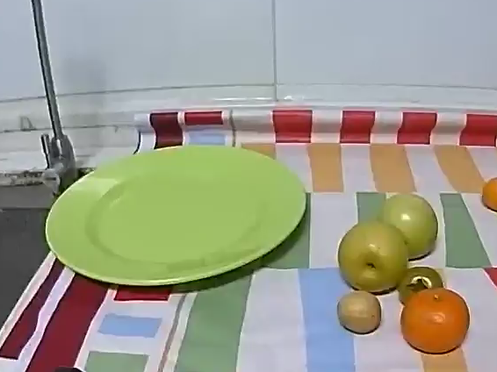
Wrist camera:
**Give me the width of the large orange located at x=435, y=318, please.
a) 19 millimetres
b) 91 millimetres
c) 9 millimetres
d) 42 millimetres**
d

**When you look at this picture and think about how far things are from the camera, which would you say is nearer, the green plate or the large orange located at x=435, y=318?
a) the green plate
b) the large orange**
b

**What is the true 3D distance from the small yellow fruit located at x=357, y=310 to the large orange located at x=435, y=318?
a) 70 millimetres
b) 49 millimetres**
b

